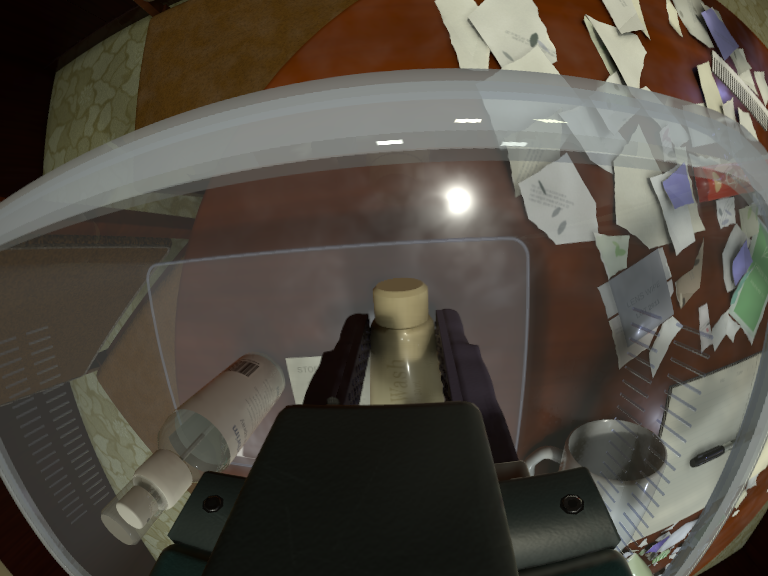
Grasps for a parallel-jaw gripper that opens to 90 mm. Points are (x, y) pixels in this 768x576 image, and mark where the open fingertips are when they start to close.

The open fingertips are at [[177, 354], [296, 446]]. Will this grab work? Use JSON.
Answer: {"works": true}

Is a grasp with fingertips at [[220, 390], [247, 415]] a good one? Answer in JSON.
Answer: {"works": false, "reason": "too_narrow"}

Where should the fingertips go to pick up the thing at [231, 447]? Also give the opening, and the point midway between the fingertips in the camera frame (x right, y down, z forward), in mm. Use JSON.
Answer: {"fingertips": [[199, 363], [274, 438]], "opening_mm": 56, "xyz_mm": [-78, 60, 162]}

